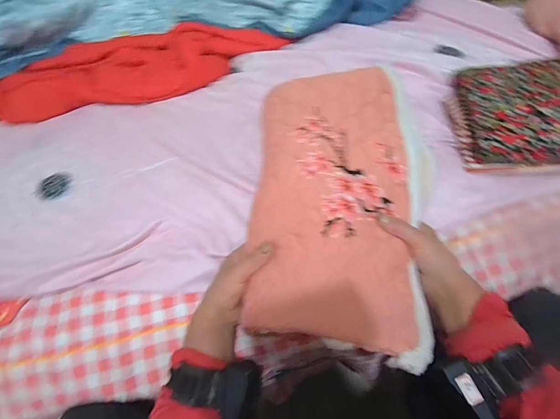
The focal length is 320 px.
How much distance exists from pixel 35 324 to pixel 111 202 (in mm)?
189

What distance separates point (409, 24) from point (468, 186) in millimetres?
440

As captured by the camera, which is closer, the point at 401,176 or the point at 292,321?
the point at 292,321

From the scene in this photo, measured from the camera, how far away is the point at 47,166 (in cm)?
54.8

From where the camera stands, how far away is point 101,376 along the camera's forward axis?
0.388m

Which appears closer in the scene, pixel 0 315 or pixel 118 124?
pixel 0 315

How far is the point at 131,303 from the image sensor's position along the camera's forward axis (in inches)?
16.20

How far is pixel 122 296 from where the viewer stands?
1.365 feet

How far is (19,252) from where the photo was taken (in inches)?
17.92

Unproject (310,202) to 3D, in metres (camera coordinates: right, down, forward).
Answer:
(0.037, -0.008, 0.377)

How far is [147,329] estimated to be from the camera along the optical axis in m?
0.405

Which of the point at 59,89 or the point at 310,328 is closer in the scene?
the point at 310,328

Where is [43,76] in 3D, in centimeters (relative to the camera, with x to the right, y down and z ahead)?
(-49.8, -28.0, 66.4)

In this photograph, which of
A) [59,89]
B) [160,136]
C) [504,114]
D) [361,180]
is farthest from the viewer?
[59,89]

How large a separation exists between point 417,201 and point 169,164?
39.2 centimetres

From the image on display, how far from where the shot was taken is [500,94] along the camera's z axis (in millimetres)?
477

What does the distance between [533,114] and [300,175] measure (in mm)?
350

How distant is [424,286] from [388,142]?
0.631 feet

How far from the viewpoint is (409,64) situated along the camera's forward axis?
590 mm

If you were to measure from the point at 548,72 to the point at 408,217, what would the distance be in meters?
0.351

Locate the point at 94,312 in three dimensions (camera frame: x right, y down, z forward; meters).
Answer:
(-0.240, 0.133, 0.408)

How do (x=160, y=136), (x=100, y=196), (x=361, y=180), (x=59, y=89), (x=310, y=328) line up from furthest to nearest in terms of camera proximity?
1. (x=59, y=89)
2. (x=160, y=136)
3. (x=100, y=196)
4. (x=361, y=180)
5. (x=310, y=328)

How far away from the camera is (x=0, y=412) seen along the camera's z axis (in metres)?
0.385
